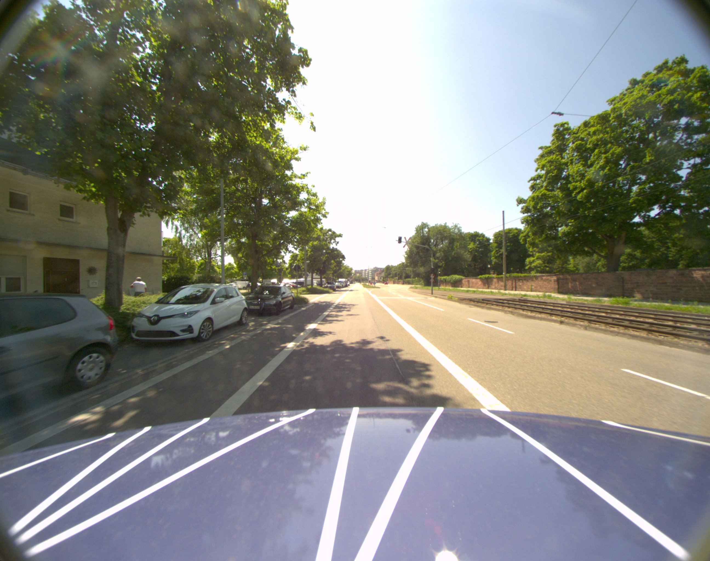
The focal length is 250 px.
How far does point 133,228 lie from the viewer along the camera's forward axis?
26.2ft

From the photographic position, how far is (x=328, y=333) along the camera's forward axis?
26.8 feet

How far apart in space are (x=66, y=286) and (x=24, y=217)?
3280mm

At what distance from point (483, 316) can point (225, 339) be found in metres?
11.8

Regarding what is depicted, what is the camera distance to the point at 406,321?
34.6 ft

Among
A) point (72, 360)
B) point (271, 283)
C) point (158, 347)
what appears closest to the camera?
point (72, 360)

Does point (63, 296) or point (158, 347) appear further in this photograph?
point (63, 296)

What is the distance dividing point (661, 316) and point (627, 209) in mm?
8171

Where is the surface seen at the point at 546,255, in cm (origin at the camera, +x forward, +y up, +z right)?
(7893, 893, 6007)

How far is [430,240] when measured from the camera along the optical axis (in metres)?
67.9

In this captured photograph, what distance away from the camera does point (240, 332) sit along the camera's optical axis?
875cm

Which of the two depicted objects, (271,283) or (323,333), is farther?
(271,283)

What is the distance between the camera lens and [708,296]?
47.3 ft

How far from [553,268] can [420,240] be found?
4572cm

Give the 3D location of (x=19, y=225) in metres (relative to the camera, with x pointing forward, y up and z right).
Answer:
(10.58, 2.46, -14.29)

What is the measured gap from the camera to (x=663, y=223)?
17.2 metres

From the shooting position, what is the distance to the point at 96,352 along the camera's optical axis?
12.9 ft

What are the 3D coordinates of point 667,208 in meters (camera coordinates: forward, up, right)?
(18.50, 5.58, 23.05)

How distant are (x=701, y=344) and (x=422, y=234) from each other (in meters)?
67.3

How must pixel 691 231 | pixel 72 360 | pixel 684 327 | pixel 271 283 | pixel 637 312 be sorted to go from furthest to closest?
pixel 271 283, pixel 691 231, pixel 637 312, pixel 684 327, pixel 72 360

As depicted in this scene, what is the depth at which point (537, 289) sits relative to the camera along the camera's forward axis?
1115 inches

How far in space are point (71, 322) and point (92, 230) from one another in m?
13.8

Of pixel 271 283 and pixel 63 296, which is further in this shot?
pixel 271 283
